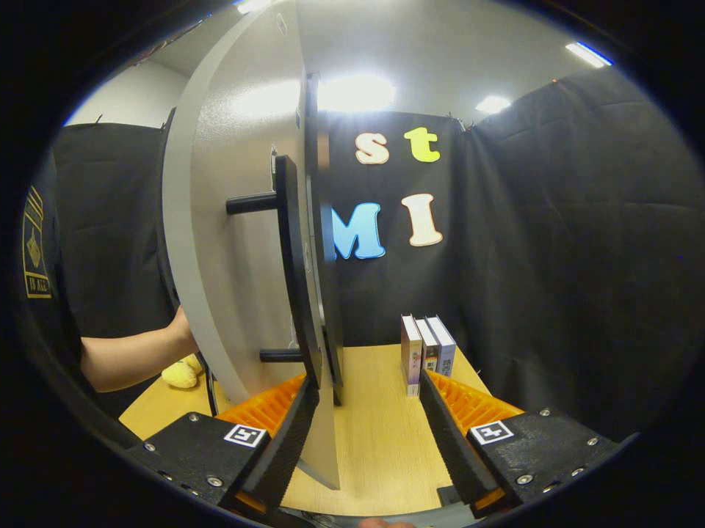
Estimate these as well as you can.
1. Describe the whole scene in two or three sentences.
A two-fingered gripper with orange pads reaches toward a pale upright panel with a black handle, above a light wooden table. A person's arm is at the left beside the panel, and a few books stand on the table to the right. Black curtains hang behind, with colourful letters on them.
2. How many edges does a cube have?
Twelve edges
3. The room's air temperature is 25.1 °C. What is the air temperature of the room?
The room's air temperature is 25.1 °C.
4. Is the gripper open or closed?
The gripper is open.
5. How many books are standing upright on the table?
There are three books standing on the table.
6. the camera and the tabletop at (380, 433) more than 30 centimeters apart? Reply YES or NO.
YES.
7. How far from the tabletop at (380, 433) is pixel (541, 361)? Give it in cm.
Approx. 72.9 centimeters.
